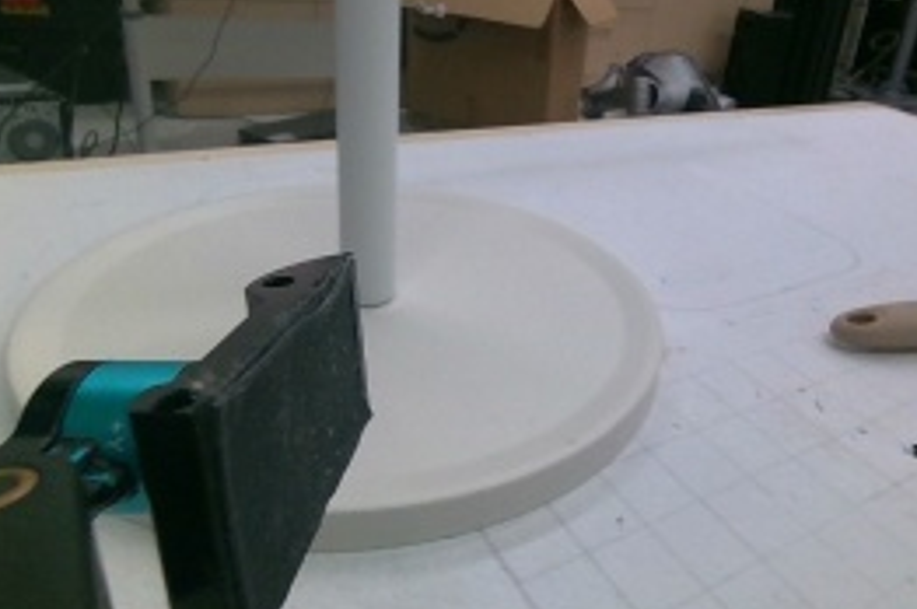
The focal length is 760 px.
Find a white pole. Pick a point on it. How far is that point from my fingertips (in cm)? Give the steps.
Where the fingertips would meet: pixel (639, 312), depth ≈ 11.4 cm
White pole: pixel (358, 173), depth ≈ 24.3 cm
Forward = object depth - fingertip depth = 24.3 - 11.4 = 12.9 cm
Right of the fingertips ≈ -7.8 cm
Down from the fingertips ≈ -3.6 cm
Distance = √(forward² + right² + down²) = √(12.9² + (-7.8)² + (-3.6)²) = 15.5 cm
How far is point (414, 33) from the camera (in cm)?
244.2
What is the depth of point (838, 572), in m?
0.195
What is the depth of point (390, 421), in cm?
21.2
